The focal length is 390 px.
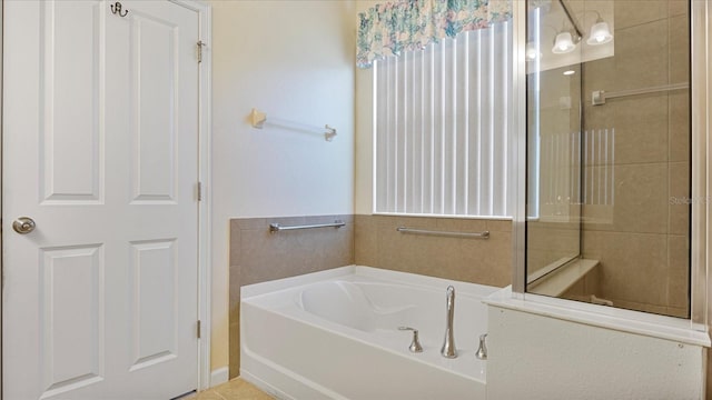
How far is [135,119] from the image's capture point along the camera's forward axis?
1872mm

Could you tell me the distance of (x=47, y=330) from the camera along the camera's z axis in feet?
5.29

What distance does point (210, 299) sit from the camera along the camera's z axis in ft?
7.09

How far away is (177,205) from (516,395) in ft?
5.75

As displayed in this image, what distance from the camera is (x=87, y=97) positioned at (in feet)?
5.61

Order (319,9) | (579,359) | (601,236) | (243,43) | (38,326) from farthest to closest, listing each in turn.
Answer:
(319,9)
(243,43)
(601,236)
(38,326)
(579,359)

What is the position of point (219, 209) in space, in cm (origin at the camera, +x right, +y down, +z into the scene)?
(-77, 5, 219)

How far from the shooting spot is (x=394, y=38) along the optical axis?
2.72 metres

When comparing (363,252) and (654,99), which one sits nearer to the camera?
(654,99)

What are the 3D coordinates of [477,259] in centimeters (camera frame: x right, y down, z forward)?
(77, 37, 243)

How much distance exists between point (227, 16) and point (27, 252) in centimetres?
155

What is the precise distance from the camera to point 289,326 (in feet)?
6.55

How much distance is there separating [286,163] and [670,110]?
196cm

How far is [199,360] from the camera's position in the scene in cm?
212

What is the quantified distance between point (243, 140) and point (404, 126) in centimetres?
117

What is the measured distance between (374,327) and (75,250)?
1.72 meters

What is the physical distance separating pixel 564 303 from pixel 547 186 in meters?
0.57

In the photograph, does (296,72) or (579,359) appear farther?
(296,72)

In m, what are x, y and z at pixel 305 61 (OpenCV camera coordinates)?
(-0.35, -0.95, 2.64)

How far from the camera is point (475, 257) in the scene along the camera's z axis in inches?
96.0

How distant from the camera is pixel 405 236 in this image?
2.79 metres

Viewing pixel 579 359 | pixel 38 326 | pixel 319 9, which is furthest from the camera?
pixel 319 9

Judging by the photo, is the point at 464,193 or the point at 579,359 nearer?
the point at 579,359
